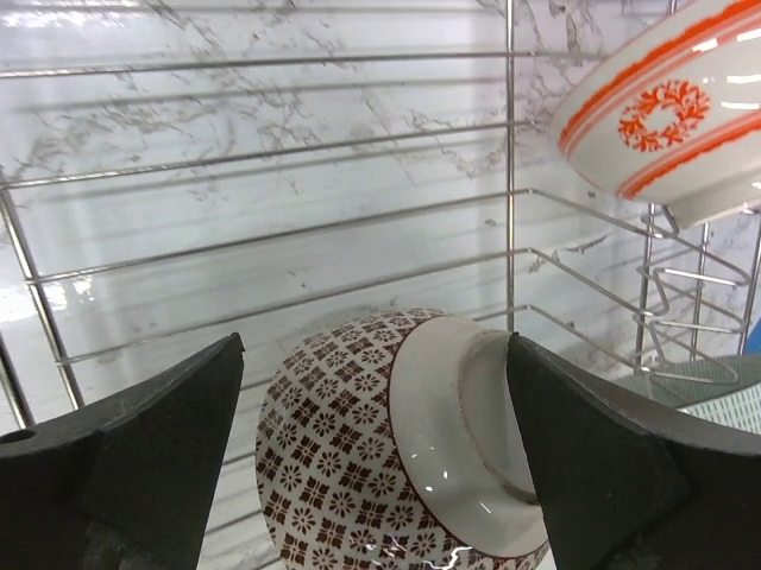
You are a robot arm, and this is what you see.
How far apart are the fingertips and the reddish-brown patterned bowl located at 357,475?
Answer:
0.039 metres
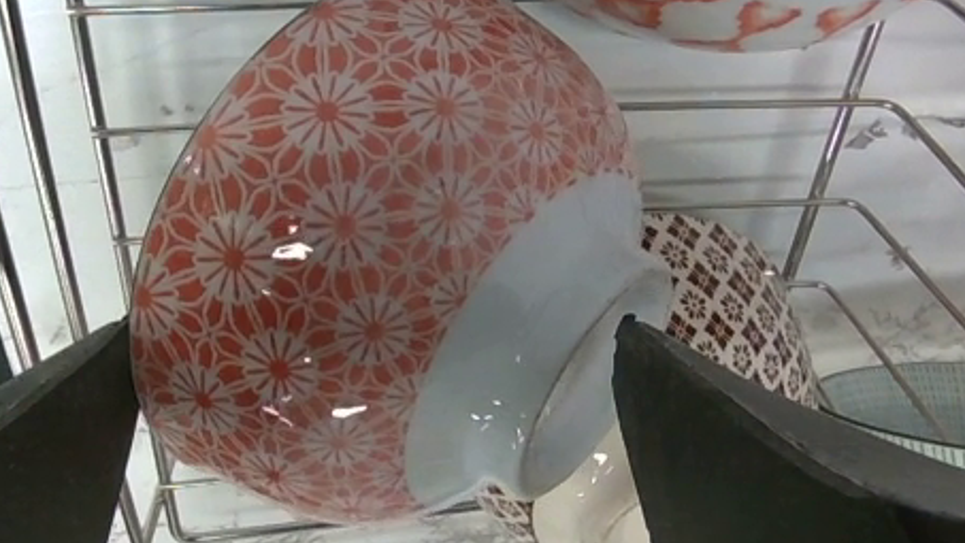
How far apart are the fingertips and the red-orange bowl located at 348,250?
Answer:
0.030 metres
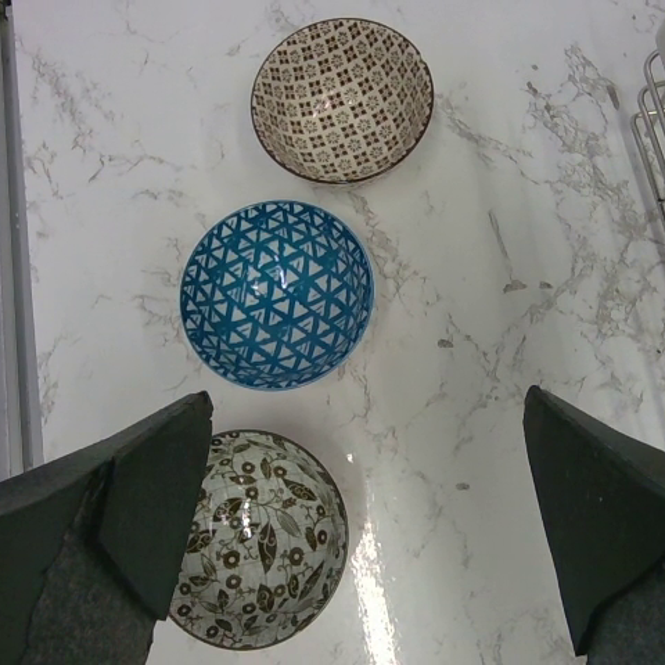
How far apart are the fingertips and the blue bowl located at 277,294?
Answer:
0.238 metres
